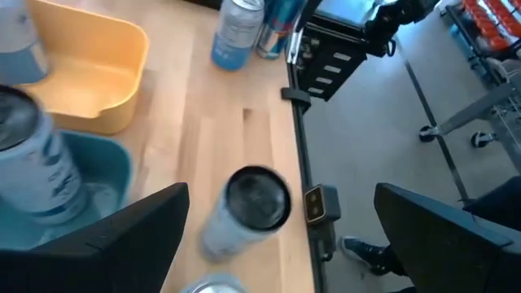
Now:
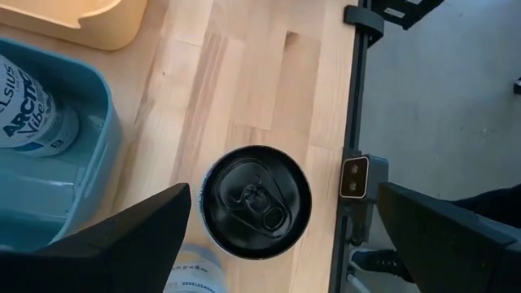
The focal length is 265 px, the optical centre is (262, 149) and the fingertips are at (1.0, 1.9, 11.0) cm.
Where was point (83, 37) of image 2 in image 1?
[95, 124]
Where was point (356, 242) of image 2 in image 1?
[328, 257]
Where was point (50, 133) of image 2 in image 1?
[73, 198]
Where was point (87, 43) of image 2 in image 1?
[96, 129]
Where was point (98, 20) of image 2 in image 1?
[113, 110]
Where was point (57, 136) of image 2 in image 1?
[75, 202]
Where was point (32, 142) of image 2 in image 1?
[60, 205]
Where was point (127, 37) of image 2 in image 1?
[126, 123]
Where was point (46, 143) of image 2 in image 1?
[68, 207]
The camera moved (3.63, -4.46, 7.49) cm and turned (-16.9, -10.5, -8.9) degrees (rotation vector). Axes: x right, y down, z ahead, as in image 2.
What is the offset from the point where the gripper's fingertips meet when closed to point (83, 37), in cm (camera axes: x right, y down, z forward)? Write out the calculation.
Match in image 1: (95, 124)
Lens distortion: small
With the camera's turn undone = (95, 124) rotated by (16.9, 10.5, 8.9) degrees = (157, 24)
Disparity in x = 157 - 83 = 74 px
Pixels from centre = 157 - 262 = -105 px
Depth = (focal length * move right - pixels from centre * move ahead) / disparity = (265 * 3.63 - (-105) * 7.49) / 74 = (961.95 - (-786.45)) / 74 = 1748.4 / 74 = 23.6 cm
Right of the camera: about -16.2 cm
Down from the camera: about -10.2 cm
From the fingertips = (right, down, depth) - fingertips = (-16.2, -10.2, 23.6) - (1.0, 1.9, 11.0) = (-17.2, -12.1, 12.6) cm
Between the fingers? no
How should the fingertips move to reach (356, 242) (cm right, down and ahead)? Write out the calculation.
Match in image 1: (328, 257)
Lens distortion: small
With the camera's turn undone = (328, 257) rotated by (16.9, 10.5, 8.9) degrees = (364, 189)
Disparity in y = 189 - 242 = -53 px
Pixels from centre = 189 - 149 = 40 px
Depth = (focal length * move down - pixels from centre * move ahead) / disparity = (265 * (-4.46) - 40 * 7.49) / (-53) = (-1181.9 - 299.6) / (-53) = -1481.5 / (-53) = 28.0 cm
Right of the camera: about 9.9 cm
Down from the camera: about 10.0 cm
From the fingertips = (right, down, depth) - fingertips = (9.9, 10.0, 28.0) - (1.0, 1.9, 11.0) = (8.9, 8.1, 17.0) cm
Between the fingers? no
